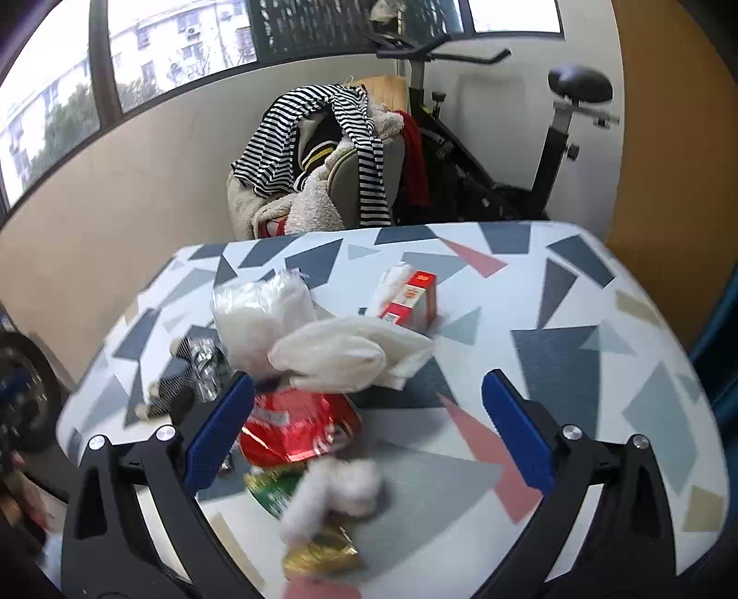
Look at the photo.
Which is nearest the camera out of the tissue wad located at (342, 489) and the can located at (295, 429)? The tissue wad is closest.
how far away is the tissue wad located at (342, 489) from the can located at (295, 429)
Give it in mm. I'd say 58 mm.
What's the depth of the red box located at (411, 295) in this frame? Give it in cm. It's roughly 27.4 cm from the lens.
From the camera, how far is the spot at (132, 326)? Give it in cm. I'd estimate 41.4 cm.
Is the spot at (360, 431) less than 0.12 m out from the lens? No.
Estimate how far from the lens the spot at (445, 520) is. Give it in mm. Somewhere near 155 mm.
